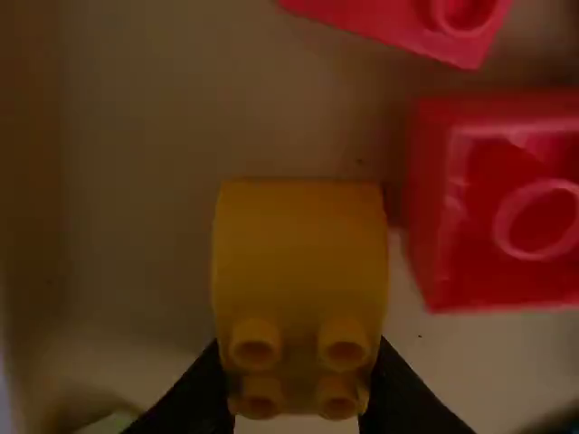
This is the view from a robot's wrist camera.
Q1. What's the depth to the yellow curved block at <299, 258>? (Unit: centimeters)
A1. It's about 6 cm away.

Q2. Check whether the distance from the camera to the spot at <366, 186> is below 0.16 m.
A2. Yes.

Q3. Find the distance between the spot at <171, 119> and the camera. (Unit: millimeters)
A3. About 68 mm.

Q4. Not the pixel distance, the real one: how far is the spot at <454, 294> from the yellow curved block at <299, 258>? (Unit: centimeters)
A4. I get 3 cm.

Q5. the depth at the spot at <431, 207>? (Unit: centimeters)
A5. Roughly 6 cm.

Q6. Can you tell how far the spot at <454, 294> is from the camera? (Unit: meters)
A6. The depth is 0.06 m.

